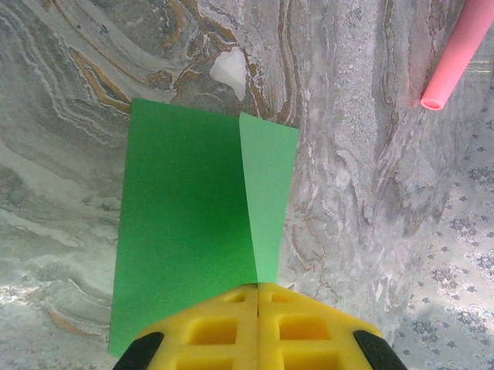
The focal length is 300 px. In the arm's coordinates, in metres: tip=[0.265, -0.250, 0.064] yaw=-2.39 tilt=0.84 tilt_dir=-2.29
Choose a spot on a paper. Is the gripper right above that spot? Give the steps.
Paper: at (186, 216)
Where the gripper would land: (193, 259)
Gap right in the picture ≈ 0.001 m
Gap up in the picture ≈ 0.016 m
Picture right, in the arm's axes = (cos(yaw), sin(yaw)) = (cos(-2.39), sin(-2.39)) = (-0.731, -0.683)
Picture up, in the arm's axes = (-sin(yaw), cos(yaw)) = (0.683, -0.731)
Move = gap right × picture right + gap up × picture up = 0.001 × (-0.731, -0.683) + 0.016 × (0.683, -0.731) = (0.010, -0.012) m
New position = tip + move = (0.265, -0.250) + (0.010, -0.012) = (0.275, -0.262) m
Distance to move = √(0.010² + (-0.012)²) = 0.016 m
Lined up (within 0.02 m)? 0.016 < 0.02, so yes
